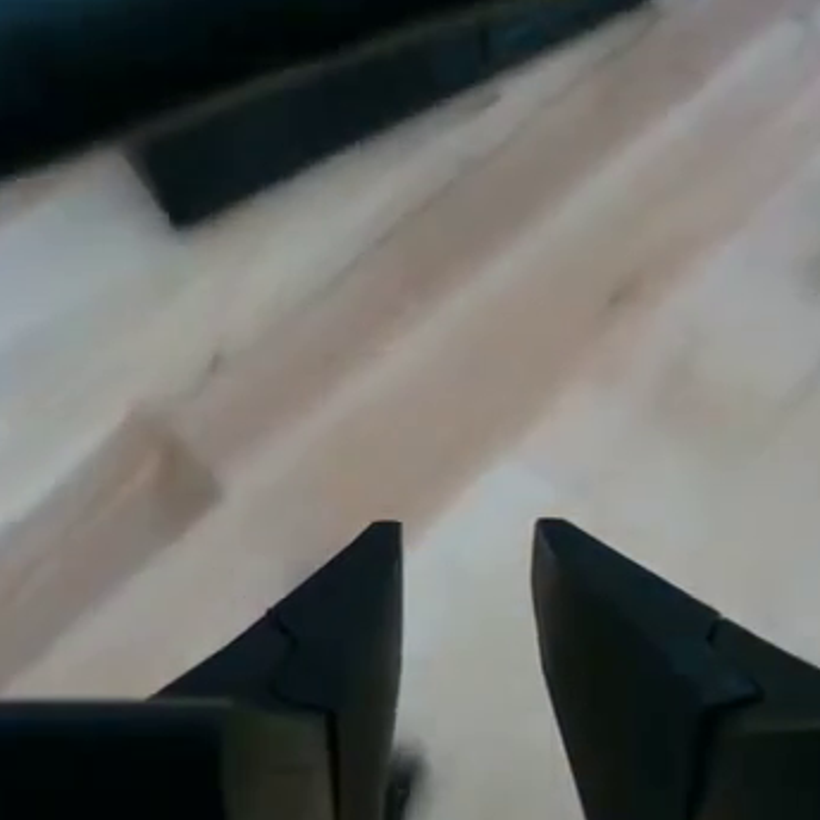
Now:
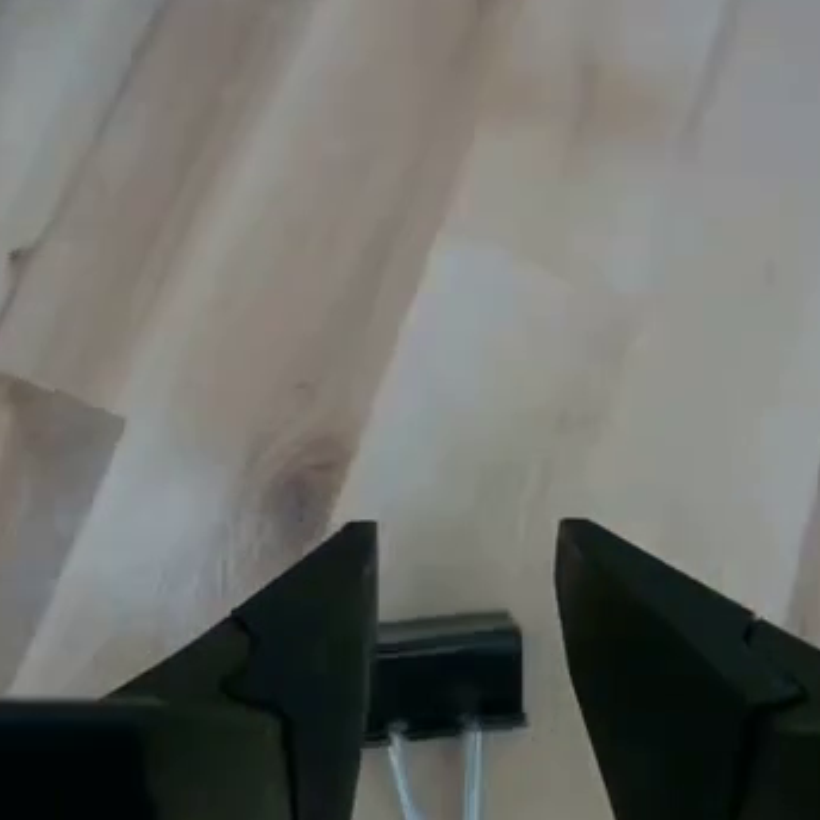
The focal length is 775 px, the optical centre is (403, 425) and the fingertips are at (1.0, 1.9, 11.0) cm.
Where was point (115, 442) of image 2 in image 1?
[212, 505]
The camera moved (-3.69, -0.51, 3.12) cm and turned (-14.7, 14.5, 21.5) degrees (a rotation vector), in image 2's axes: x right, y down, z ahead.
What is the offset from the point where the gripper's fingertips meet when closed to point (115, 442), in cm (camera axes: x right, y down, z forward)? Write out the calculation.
Same point in image 1: (212, 505)
Lens distortion: small
With the camera's turn undone = (212, 505) rotated by (14.7, -14.5, -21.5) degrees = (1, 417)
Shift in x = 1 - 115 = -114 px
Pixels from centre = 1 - 403 = -402 px
Depth = (focal length * move right - pixels from centre * move ahead) / shift = (775 * (-3.69) - (-402) * 3.12) / (-114) = (-2859.75 - (-1254.24)) / (-114) = -1605.51 / (-114) = 14.1 cm
Right of the camera = (x - centre x) * depth / focal length = (115 - 403) * 14.1 / 775 = -5.2 cm
Down from the camera = (y - centre y) * depth / focal length = (442 - 425) * 14.1 / 775 = 0.3 cm
Offset = (right, down, depth) - fingertips = (-5.2, 0.3, 14.1) - (1.0, 1.9, 11.0) = (-6.2, -1.6, 3.1) cm
Would the fingertips close on that exact spot? no
